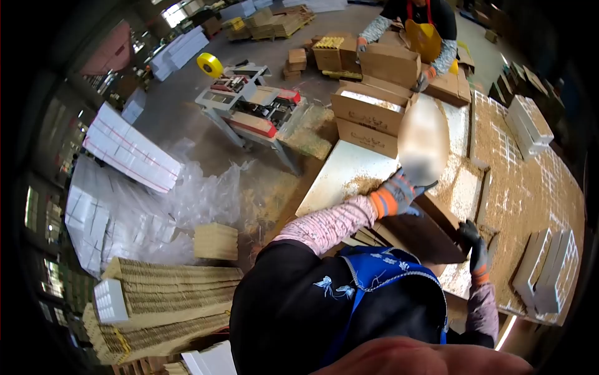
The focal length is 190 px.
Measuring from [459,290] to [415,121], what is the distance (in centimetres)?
85.8

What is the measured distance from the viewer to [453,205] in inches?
26.52

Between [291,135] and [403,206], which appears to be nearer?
[403,206]

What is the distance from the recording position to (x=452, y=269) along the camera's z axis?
0.570m

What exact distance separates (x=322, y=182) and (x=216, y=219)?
1.299 m

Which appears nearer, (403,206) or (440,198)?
(403,206)

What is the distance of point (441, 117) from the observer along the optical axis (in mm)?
826

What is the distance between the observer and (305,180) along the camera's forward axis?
162.5cm

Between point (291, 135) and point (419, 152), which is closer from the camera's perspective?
point (419, 152)

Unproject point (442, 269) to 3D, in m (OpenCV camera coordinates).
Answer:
(0.469, 0.293, 0.499)

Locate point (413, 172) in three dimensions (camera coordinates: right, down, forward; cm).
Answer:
(50.7, -6.0, 81.6)

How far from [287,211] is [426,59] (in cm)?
153.9

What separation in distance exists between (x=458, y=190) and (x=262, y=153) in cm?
172.9

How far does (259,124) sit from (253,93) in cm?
20.4

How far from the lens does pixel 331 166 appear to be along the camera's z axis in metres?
0.890

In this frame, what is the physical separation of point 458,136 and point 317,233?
940 millimetres

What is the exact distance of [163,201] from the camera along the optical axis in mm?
1786

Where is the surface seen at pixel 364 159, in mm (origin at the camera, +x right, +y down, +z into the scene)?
(263, -120, 858)

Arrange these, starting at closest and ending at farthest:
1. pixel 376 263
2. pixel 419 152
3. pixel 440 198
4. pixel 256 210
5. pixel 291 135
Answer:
pixel 376 263
pixel 440 198
pixel 419 152
pixel 291 135
pixel 256 210

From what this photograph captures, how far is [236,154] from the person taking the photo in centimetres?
195.0

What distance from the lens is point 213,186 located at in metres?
1.815

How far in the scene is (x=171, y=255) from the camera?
1.357 metres

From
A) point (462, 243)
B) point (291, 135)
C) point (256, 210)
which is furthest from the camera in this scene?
point (256, 210)
